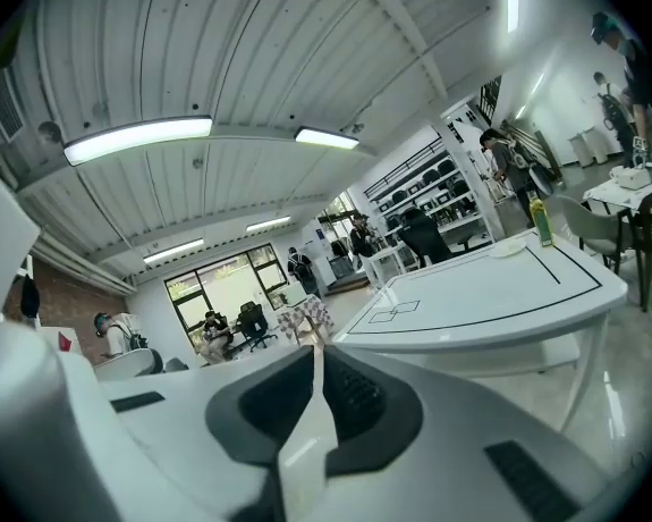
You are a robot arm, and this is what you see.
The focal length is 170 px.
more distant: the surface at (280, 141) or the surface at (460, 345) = surface at (280, 141)
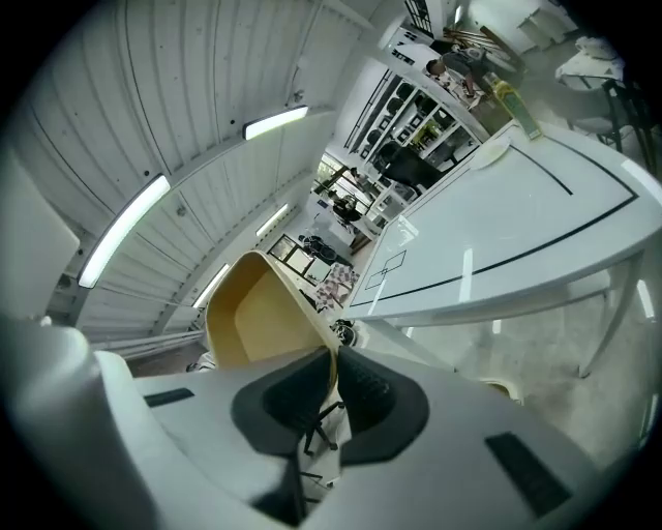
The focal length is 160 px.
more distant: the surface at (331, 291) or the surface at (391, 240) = surface at (331, 291)
